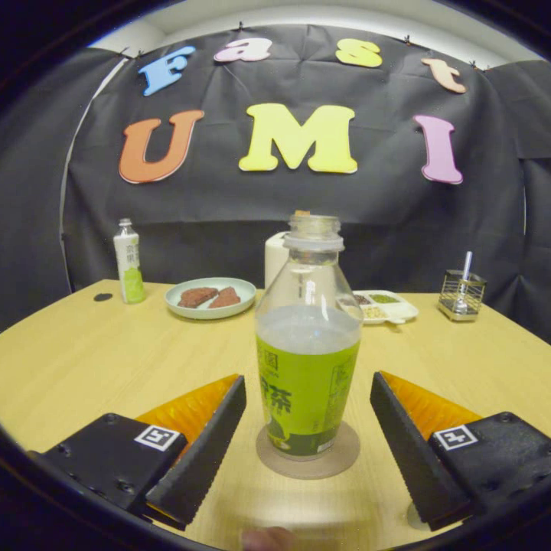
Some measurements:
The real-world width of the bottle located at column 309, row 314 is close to 0.05 metres.
